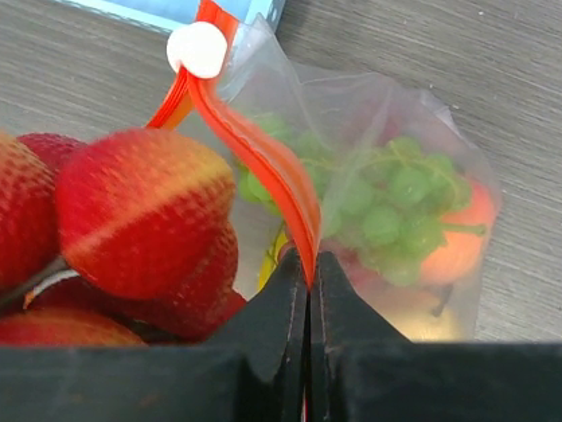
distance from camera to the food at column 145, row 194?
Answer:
9.8 cm.
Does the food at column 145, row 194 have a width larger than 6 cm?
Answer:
No.
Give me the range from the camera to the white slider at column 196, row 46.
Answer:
14.2 cm.
